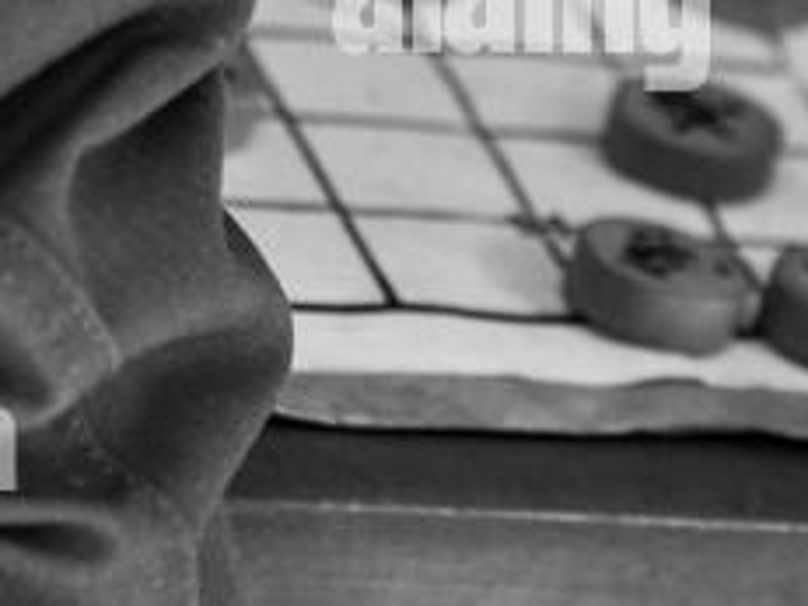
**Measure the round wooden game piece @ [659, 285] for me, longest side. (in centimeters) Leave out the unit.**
4

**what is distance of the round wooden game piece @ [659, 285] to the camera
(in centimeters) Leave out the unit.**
108

